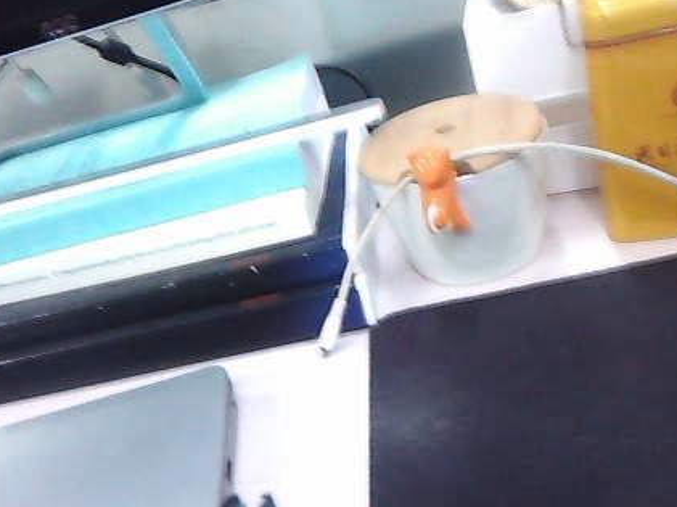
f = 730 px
Which sits closer to the camera, the spot at pixel [306, 383] or the black mat seen at [605, 435], in this frame?
It's the black mat seen at [605, 435].
Depth estimate for the spot at pixel [132, 391], please.
I'd say 38.6 cm.
distance from camera to the spot at pixel [8, 100]?
Looks like 61.5 cm.
what is distance of the spot at pixel [328, 398] to the camera
Around 36.9 cm.
Okay, the spot at pixel [61, 232] versus the spot at pixel [454, 388]: which one's closer to the camera?
The closer one is the spot at pixel [454, 388].
Is the spot at pixel [463, 230] less than 50 cm from the camera? True or false?
True
Now find how far the spot at pixel [132, 391] is from the black mat seen at [605, 435].
That's roughly 23.2 cm.
